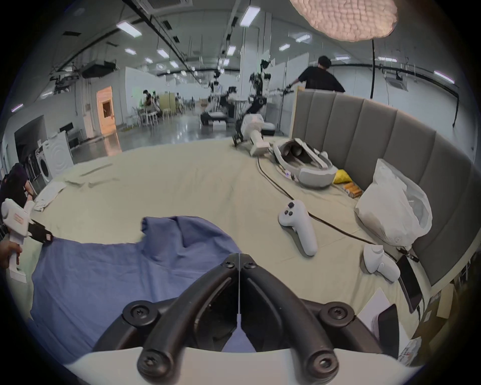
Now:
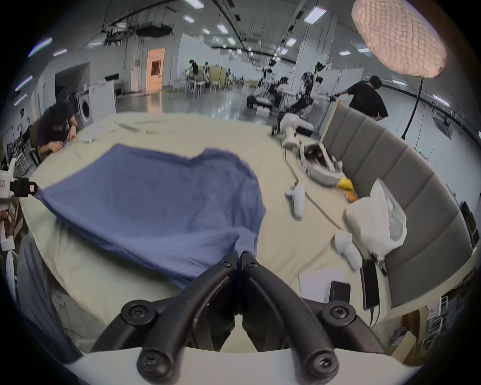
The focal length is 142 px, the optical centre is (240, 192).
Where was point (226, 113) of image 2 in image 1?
[185, 137]
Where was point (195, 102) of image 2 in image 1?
[151, 134]
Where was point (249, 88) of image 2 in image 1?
[201, 107]
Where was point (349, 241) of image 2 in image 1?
[381, 254]
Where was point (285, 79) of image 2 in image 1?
[233, 88]
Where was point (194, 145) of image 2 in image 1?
[140, 189]
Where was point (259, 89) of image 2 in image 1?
[210, 104]
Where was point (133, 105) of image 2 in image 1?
[92, 152]
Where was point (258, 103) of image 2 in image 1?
[213, 118]
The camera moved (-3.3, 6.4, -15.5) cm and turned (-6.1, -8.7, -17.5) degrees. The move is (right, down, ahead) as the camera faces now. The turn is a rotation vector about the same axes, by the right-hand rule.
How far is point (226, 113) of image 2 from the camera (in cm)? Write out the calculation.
Match in image 1: (185, 137)
Lens distortion: too large to triangulate
Depth by eye ≈ 269.9 cm
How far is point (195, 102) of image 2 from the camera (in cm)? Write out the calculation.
Match in image 1: (151, 134)
Lens distortion: too large to triangulate
Depth by eye ≈ 316.3 cm
